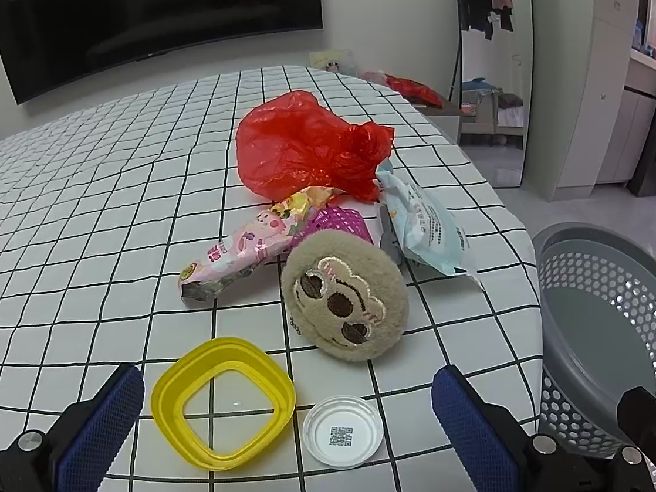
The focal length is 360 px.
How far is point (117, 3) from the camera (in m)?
1.007
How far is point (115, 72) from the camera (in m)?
1.256
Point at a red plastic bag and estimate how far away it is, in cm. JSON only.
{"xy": [293, 144], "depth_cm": 28.9}
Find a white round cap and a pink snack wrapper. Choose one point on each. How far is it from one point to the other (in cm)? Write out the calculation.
White round cap: pixel (341, 433), depth ≈ 17.2 cm
Pink snack wrapper: pixel (266, 237), depth ≈ 22.9 cm
Gap across the image ≈ 11.3 cm
Depth gap = 22.9 − 17.2 = 5.7 cm
Straight-line distance = √(gap across the image² + depth gap²) = √(11.3² + 5.7²) = 12.7 cm
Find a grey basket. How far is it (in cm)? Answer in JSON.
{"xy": [586, 287], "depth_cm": 34.1}
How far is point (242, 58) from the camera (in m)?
1.311
